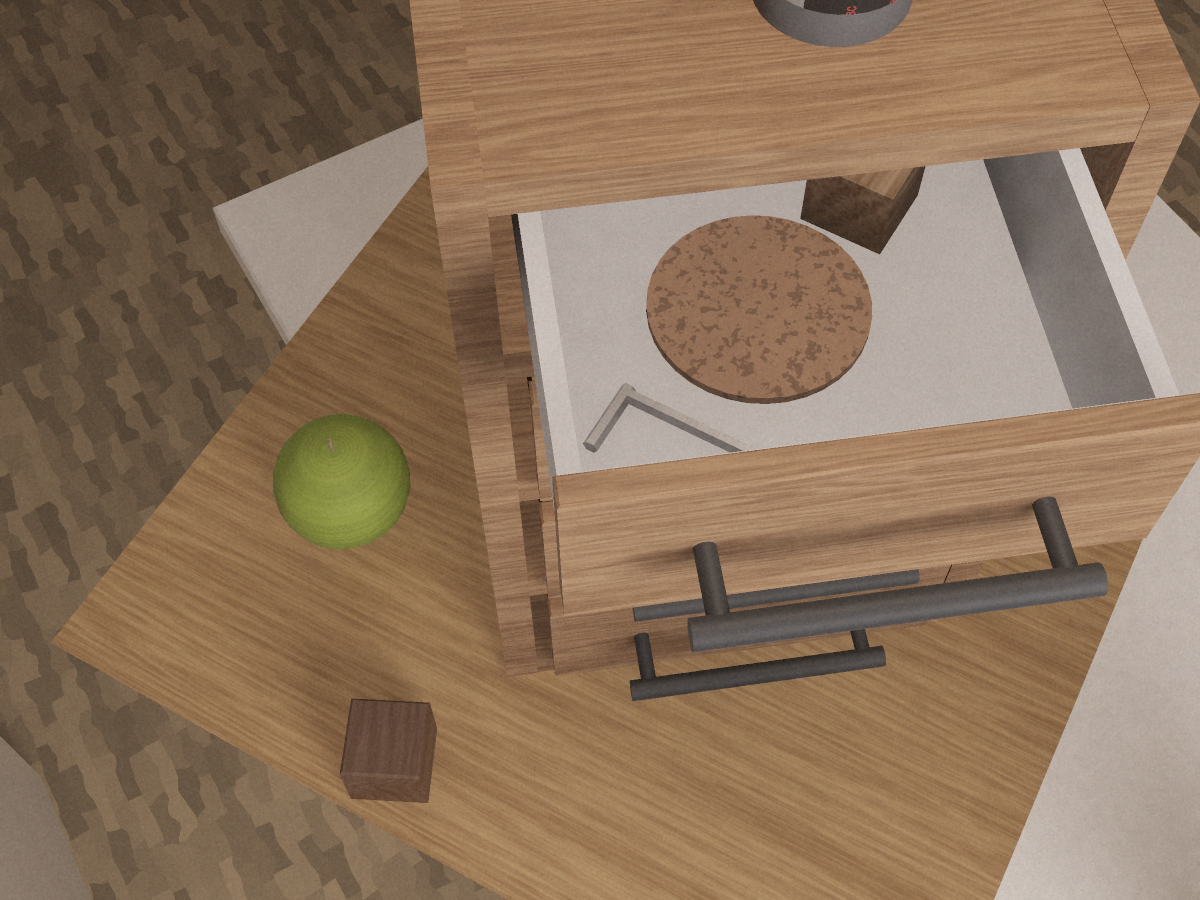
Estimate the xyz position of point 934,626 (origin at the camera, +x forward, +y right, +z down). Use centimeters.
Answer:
(87.2, 19.2, 10.1)

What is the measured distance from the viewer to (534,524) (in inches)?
30.48

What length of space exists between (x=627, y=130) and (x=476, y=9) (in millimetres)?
78

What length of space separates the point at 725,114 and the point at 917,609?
6.98 inches

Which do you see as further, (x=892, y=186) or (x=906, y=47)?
(x=892, y=186)

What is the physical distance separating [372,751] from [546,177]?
395 millimetres

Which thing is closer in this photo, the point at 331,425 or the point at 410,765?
the point at 410,765

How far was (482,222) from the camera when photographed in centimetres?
51.6

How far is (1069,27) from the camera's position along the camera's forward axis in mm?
534

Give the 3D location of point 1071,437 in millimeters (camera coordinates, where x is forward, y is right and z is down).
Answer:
(471, 146, -4)

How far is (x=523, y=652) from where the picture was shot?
0.83 m

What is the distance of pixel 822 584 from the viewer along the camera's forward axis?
705 millimetres

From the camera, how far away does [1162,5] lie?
6.890 ft

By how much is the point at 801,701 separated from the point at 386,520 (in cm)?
25.6

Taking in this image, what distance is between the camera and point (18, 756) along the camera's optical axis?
4.868ft

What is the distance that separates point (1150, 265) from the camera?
1004 mm

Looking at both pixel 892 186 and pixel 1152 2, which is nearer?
pixel 1152 2
